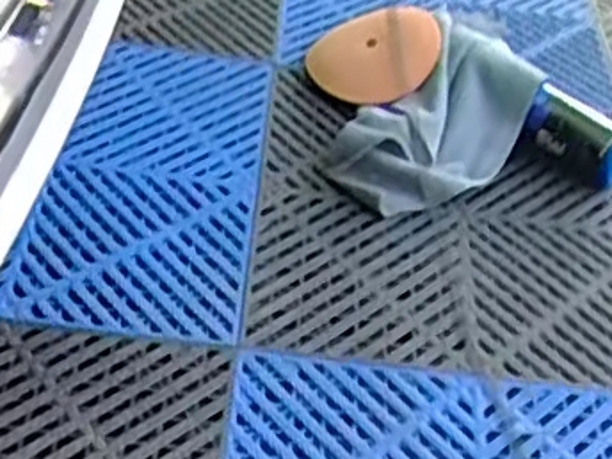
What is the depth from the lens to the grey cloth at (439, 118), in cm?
104.3
